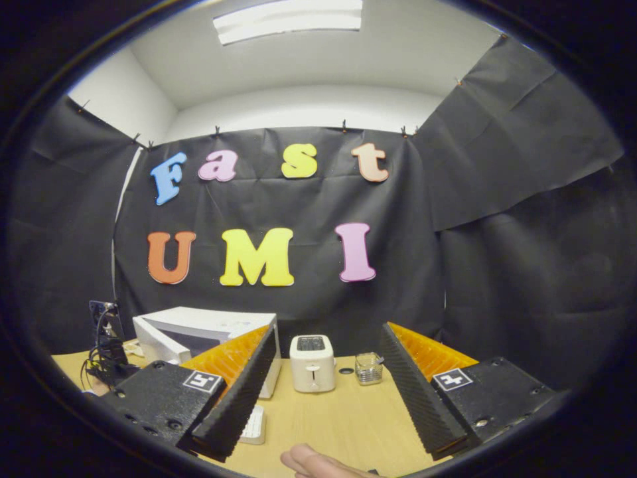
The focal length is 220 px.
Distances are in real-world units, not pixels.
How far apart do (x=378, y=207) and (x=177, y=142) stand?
1368 millimetres

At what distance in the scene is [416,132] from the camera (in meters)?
1.120

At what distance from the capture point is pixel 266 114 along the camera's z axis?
1.620 m

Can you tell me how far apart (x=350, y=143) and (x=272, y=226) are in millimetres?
740

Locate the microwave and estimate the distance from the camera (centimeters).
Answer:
[190,328], 45.8 centimeters

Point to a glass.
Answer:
(368, 368)

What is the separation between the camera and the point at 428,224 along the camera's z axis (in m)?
1.000

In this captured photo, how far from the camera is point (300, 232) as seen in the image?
101.7 centimetres

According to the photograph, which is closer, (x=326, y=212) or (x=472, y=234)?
(x=472, y=234)

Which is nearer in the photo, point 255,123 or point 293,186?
point 293,186

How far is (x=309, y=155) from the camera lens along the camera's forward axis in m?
1.116

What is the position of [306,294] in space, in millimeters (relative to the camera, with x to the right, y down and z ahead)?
(-56, 283, 928)

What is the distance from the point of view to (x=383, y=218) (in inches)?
39.63

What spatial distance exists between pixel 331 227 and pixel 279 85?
2.154 metres

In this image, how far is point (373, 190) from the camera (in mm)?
1074

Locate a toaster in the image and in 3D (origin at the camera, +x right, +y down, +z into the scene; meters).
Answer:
(312,361), at (-0.018, 0.382, 0.496)

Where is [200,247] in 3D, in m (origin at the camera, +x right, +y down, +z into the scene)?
(-0.591, 0.048, 0.950)

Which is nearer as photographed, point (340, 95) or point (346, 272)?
point (346, 272)

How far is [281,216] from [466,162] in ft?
3.084

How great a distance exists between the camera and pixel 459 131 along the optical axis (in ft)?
2.407
